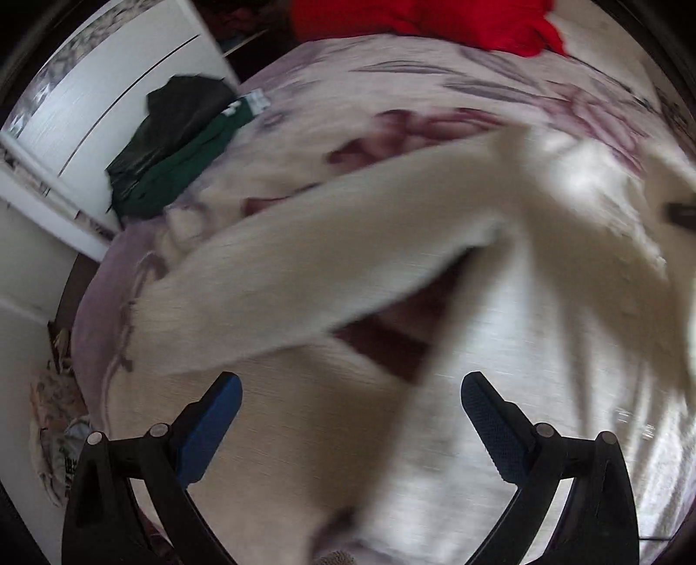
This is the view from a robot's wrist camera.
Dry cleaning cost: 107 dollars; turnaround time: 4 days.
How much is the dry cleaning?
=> The dry cleaning costs 107 dollars.
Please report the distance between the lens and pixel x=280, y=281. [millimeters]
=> 213 millimetres from the camera.
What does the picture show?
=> A gripper is held over a cream fuzzy garment spread out on a floral blanket, with dark green and red fabric nearby.
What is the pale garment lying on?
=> A floral blanket on a bed
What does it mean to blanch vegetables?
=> Boil briefly, then chill in ice water
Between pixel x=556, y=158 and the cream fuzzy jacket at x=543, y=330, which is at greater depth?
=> The more distant is pixel x=556, y=158.
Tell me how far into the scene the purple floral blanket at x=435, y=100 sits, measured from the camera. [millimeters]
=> The camera is 317 millimetres from the purple floral blanket at x=435, y=100.
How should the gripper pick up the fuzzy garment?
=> Pinch a fold gently and lift slowly
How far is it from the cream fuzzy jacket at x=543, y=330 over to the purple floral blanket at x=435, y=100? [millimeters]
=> My estimate is 356 millimetres.
